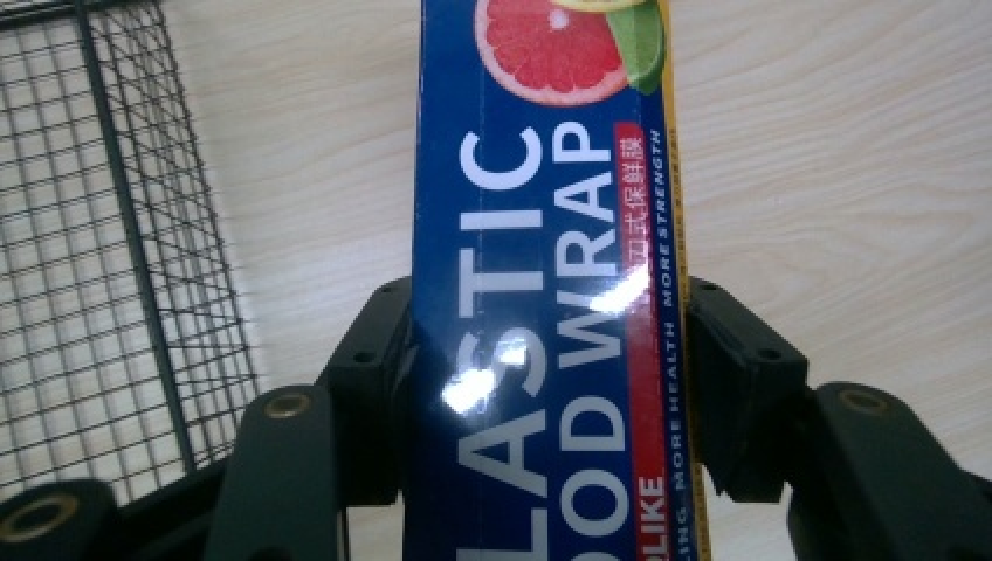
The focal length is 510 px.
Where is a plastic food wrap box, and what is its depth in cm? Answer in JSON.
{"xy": [550, 291], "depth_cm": 8.5}
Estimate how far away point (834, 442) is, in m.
0.060
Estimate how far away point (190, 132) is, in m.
0.244
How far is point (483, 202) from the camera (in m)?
0.089
